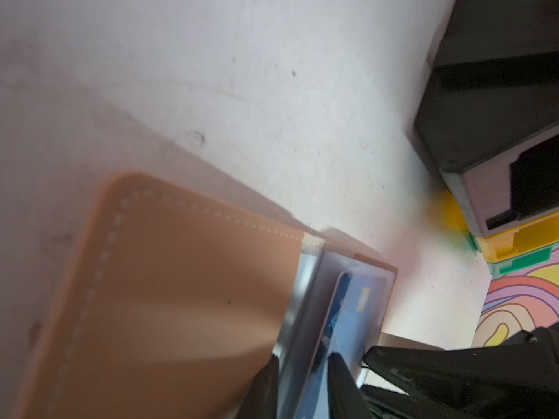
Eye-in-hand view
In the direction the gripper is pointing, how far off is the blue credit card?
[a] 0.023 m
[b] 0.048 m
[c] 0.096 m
a

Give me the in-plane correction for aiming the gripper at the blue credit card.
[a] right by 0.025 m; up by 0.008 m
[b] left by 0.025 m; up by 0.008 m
a

